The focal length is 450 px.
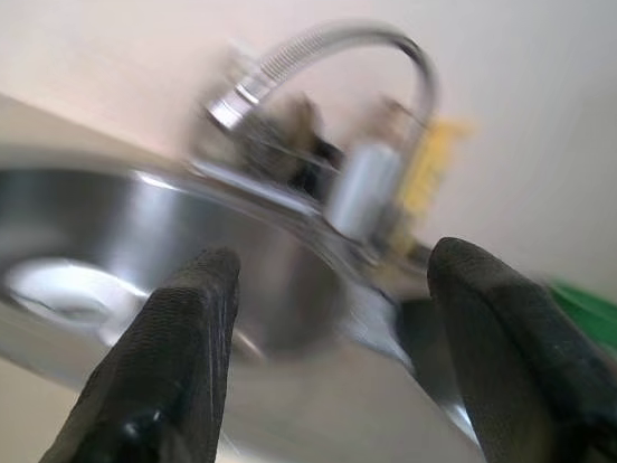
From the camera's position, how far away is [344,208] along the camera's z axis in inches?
23.88

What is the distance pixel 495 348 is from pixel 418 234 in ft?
2.00

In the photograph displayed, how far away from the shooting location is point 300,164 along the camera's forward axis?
594mm

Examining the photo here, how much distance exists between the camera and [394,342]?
1.198 ft

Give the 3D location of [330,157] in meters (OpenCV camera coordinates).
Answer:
(0.028, -0.100, 0.608)

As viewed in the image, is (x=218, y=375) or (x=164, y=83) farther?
(x=164, y=83)

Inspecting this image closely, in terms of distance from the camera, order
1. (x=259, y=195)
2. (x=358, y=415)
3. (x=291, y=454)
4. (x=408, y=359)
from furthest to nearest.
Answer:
(x=259, y=195), (x=408, y=359), (x=358, y=415), (x=291, y=454)

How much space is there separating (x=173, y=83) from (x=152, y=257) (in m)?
0.26

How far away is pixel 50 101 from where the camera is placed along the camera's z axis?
657 millimetres

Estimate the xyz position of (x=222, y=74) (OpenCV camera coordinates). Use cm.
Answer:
(-12.1, -22.1, 62.7)

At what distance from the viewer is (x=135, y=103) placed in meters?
0.65

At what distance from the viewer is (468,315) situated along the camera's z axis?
81 mm

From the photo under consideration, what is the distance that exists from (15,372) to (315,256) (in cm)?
37.3

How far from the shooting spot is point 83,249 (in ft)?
1.69

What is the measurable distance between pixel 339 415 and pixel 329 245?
0.33 m

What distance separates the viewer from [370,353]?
33.6cm

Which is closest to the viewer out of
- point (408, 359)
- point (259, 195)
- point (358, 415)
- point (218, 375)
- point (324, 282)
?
point (218, 375)

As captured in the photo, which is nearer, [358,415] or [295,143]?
[358,415]

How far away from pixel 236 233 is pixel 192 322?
514mm

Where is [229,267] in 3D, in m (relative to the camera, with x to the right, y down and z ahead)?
(-0.016, 0.007, 0.091)

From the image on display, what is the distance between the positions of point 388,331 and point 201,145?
37.7 centimetres

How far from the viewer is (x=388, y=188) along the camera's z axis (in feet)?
1.93

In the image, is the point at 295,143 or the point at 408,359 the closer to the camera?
the point at 408,359
